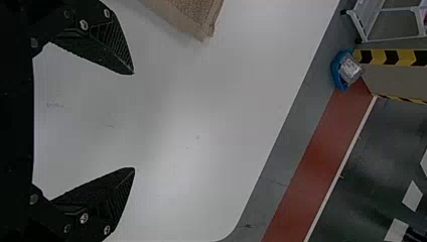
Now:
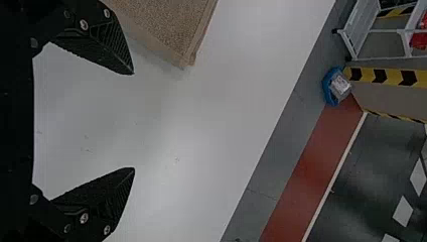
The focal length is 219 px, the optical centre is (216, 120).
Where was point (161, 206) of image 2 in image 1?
[182, 185]
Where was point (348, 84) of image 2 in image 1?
[358, 67]
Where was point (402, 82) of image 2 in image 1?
[415, 62]
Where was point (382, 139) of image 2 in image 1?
[391, 124]
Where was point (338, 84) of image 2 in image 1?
[348, 67]
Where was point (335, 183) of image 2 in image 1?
[344, 168]
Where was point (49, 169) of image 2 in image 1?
[71, 146]
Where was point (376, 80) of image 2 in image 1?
[387, 61]
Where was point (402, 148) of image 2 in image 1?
[412, 133]
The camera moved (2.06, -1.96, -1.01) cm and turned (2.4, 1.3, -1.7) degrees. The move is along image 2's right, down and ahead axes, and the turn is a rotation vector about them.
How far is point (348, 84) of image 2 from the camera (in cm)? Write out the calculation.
Match in image 1: (358, 67)
Lens distortion: small
Corrected for the turn = (358, 67) rotated by (-2.4, -1.3, 1.7) degrees = (351, 81)
Parallax in x = 351 - 348 = 3 px, too small to triangulate
Depth by eye: about 187.2 cm
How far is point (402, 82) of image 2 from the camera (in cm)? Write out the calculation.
Match in image 1: (415, 62)
Lens distortion: small
Corrected for the turn = (415, 62) rotated by (-2.4, -1.3, 1.7) degrees = (406, 78)
Parallax in x = 406 - 402 = 4 px, too small to triangulate
Depth by eye: about 171.0 cm
